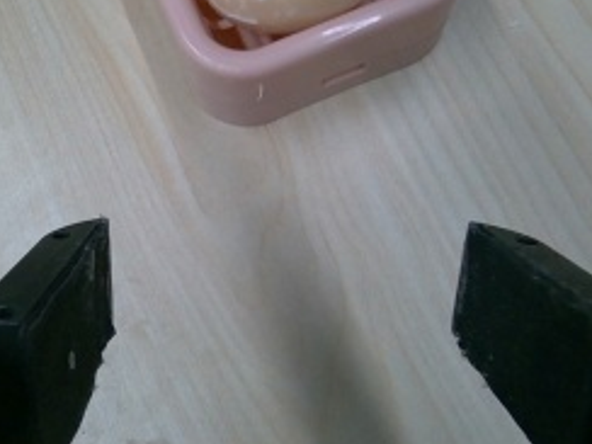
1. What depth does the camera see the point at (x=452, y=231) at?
16.5 cm.
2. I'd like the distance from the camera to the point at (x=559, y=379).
7.9 cm.
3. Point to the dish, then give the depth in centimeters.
(x=302, y=47), 13.6 cm
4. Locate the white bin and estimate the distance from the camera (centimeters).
I can't find the white bin in this picture.
